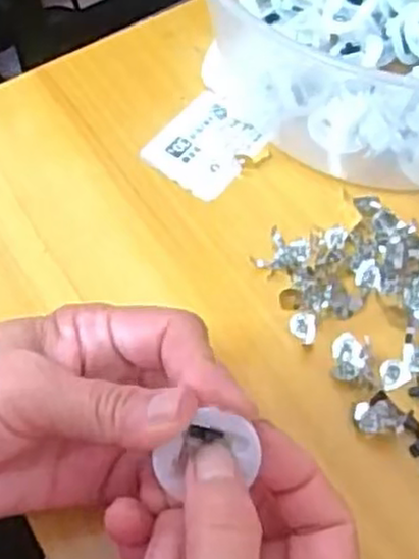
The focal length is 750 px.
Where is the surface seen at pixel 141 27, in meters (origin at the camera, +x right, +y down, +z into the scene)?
(-0.041, -0.150, 0.434)

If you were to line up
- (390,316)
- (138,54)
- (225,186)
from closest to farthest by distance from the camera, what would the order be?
(390,316)
(225,186)
(138,54)

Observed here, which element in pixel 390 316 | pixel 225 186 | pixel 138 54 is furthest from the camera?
pixel 138 54

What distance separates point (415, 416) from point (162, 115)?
20.2 centimetres

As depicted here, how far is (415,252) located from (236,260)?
0.083m

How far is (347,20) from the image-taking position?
0.384 m

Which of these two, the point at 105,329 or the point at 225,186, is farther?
the point at 225,186

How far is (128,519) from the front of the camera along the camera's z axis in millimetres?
250

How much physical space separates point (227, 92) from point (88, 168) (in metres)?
0.085

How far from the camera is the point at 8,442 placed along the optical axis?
0.247 meters

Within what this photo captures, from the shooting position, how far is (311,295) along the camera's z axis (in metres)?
0.338

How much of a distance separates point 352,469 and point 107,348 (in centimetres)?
11.0

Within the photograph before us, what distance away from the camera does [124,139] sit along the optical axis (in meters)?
0.394

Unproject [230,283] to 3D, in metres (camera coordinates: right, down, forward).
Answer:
(0.010, 0.001, 0.345)

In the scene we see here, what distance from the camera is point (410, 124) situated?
1.220ft

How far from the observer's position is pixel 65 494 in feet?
0.931

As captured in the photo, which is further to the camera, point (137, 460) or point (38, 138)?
point (38, 138)

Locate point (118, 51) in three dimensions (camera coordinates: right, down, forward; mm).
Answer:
(-53, -133, 427)

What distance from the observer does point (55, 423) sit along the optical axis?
245mm

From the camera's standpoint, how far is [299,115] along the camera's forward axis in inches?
15.11

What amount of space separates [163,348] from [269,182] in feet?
0.463

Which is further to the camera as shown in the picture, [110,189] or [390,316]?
[110,189]

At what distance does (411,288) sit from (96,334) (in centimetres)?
14.7
